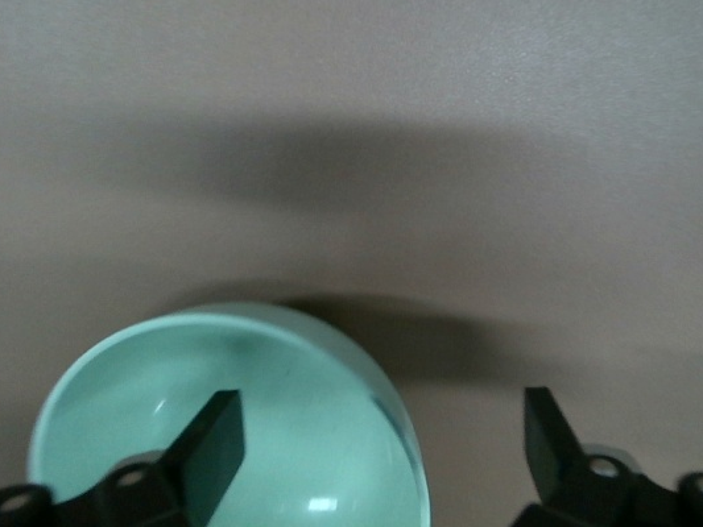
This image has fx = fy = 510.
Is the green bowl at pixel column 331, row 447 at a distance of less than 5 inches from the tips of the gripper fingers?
Yes

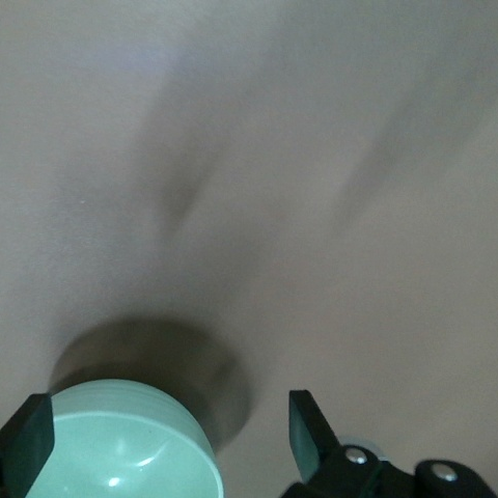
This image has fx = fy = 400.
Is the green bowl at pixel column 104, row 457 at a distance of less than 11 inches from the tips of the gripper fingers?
Yes

